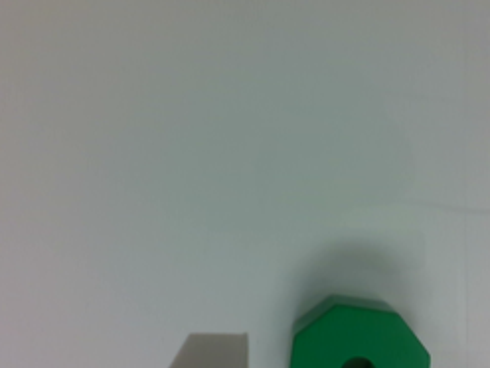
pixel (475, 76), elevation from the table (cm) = 0.0
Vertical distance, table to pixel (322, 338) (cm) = 2.6
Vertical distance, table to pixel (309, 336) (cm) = 2.6
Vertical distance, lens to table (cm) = 28.3
